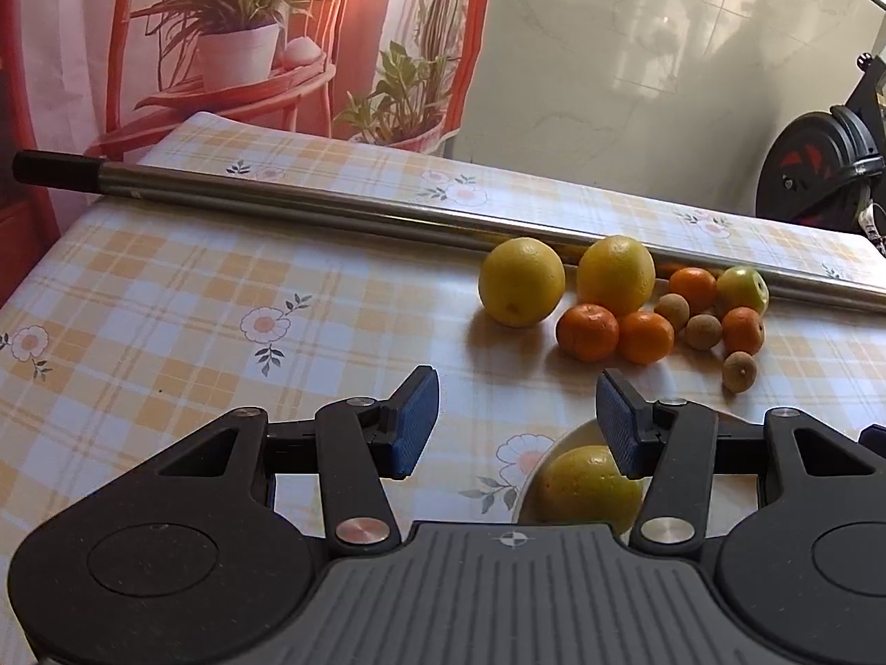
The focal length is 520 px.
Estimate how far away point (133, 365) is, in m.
0.232
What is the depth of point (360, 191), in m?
0.434
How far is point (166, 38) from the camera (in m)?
0.484
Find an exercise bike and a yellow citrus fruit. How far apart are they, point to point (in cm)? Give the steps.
Exercise bike: at (829, 174), depth ≈ 114.9 cm
Yellow citrus fruit: at (522, 279), depth ≈ 31.3 cm
Gap in the image plane ≈ 84.3 cm
Depth gap = 114.9 - 31.3 = 83.6 cm
Straight-line distance = √(gap in the image plane² + depth gap²) = √(84.3² + 83.6²) = 118.7 cm
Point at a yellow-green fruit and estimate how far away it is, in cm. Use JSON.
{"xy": [584, 486], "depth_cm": 19.5}
